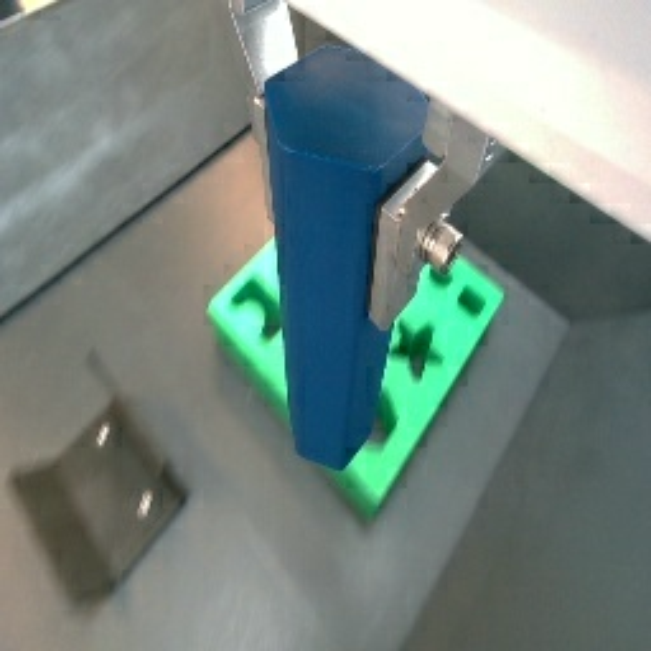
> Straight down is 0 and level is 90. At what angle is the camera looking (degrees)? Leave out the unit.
34
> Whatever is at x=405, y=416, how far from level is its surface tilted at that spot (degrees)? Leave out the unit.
1
